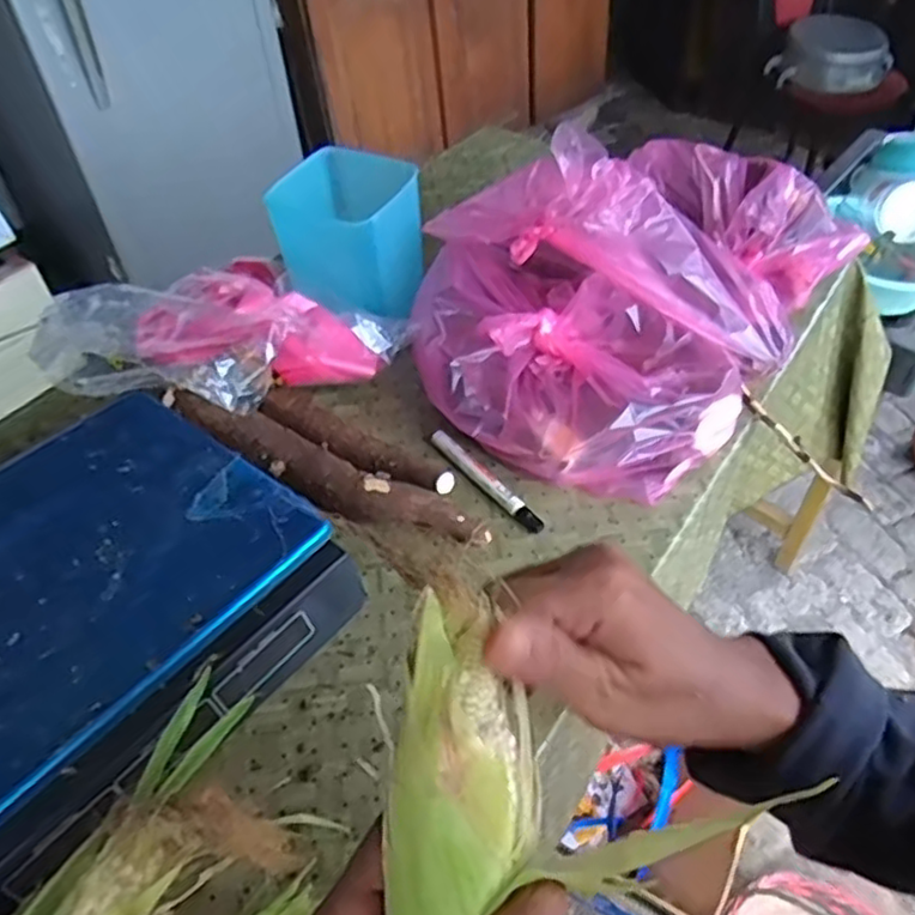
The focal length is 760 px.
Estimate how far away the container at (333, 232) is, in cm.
77.9
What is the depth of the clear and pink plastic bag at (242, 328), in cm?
70.3
